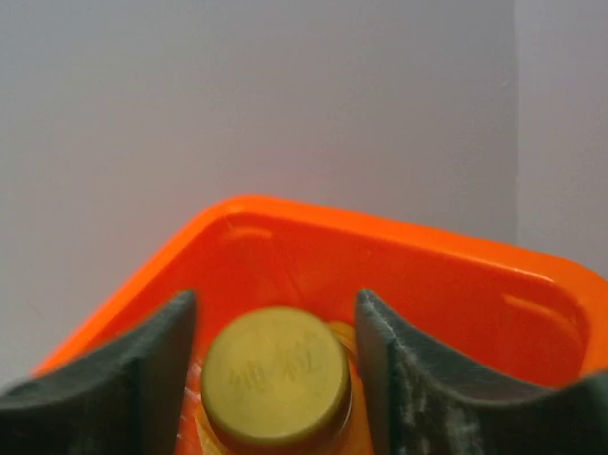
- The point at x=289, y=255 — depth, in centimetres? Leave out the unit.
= 36.0
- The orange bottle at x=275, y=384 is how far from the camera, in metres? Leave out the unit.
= 0.124
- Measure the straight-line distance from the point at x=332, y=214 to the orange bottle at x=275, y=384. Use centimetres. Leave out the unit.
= 20.2
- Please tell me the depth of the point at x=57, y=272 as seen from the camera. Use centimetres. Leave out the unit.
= 41.5
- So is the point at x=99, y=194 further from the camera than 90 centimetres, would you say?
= no
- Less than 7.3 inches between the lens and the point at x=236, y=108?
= no
